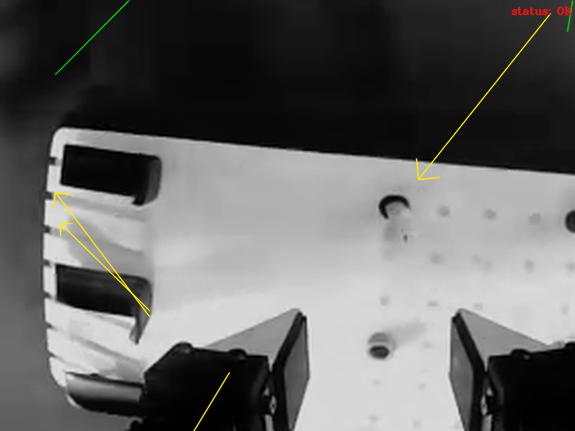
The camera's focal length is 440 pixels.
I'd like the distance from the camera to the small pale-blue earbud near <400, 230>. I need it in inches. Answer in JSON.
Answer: {"result_in": 6.8}
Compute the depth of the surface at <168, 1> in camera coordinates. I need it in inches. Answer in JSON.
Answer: {"result_in": 8.5}
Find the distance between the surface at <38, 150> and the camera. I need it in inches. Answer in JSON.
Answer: {"result_in": 9.7}
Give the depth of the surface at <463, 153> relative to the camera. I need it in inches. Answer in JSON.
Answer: {"result_in": 6.9}
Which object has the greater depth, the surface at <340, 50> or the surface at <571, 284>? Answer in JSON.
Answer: {"result": "surface at <340, 50>"}
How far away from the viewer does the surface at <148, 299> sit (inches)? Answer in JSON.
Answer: {"result_in": 8.1}
